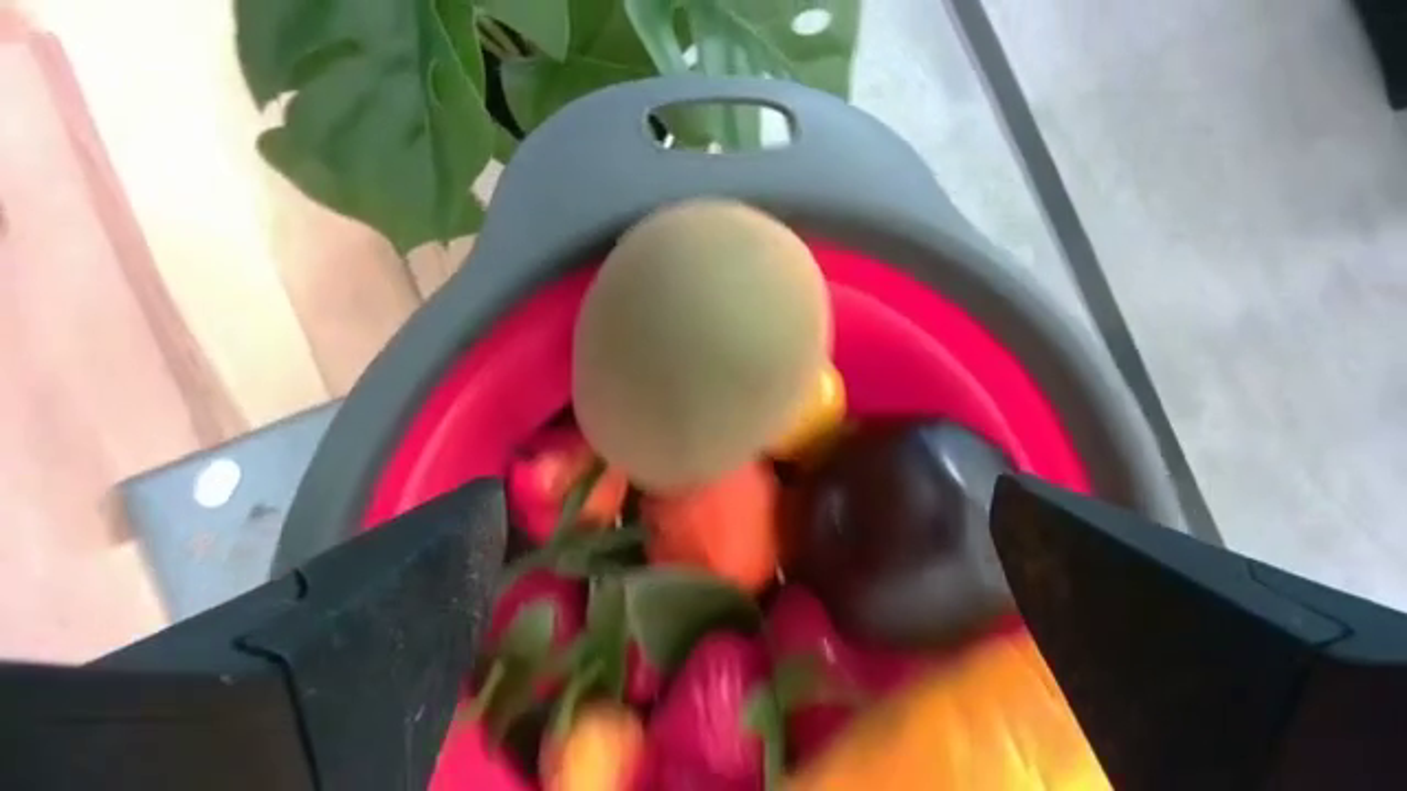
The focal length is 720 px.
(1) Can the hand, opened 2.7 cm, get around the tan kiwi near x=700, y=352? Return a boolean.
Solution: False
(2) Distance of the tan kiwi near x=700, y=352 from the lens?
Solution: About 12.9 cm
